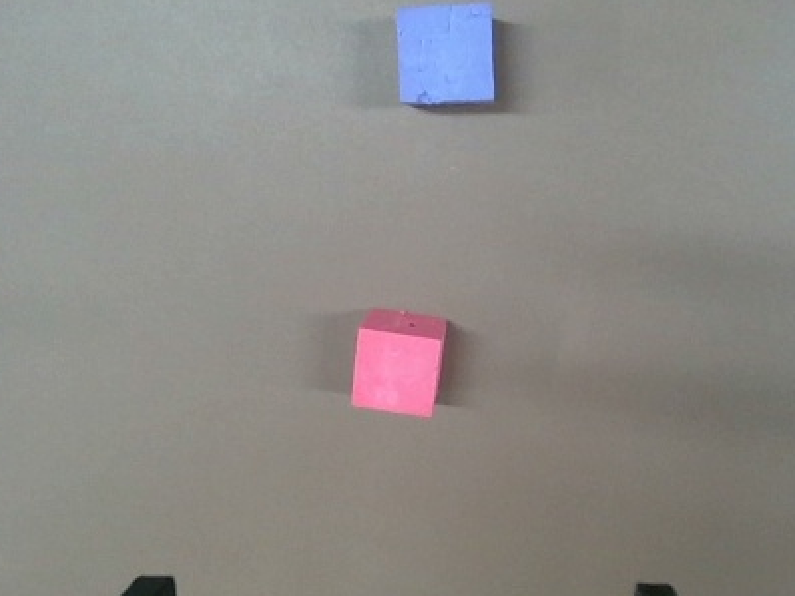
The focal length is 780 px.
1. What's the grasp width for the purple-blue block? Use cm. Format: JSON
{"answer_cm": 6.0}
